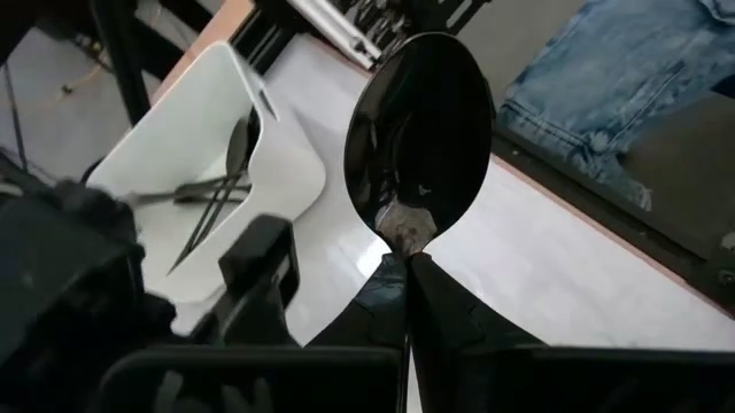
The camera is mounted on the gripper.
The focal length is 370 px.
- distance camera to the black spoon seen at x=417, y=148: 0.100 m.
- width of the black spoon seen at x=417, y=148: 0.048 m.
